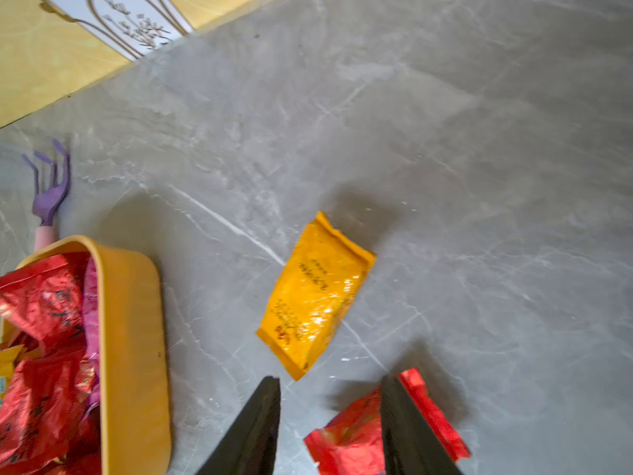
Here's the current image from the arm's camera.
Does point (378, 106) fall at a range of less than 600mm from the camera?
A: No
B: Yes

B

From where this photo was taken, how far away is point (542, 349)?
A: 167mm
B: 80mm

A

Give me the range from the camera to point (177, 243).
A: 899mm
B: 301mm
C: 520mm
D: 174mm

B

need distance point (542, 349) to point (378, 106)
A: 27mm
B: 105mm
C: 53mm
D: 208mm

D

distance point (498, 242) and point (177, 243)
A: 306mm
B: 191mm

A

